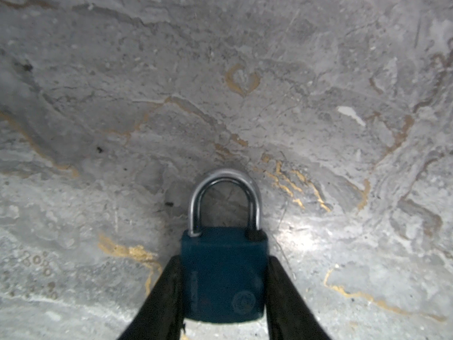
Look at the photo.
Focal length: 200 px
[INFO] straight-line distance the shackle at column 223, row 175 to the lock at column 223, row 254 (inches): 1.2
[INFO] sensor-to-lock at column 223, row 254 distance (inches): 3.3
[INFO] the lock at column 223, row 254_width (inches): 1.4
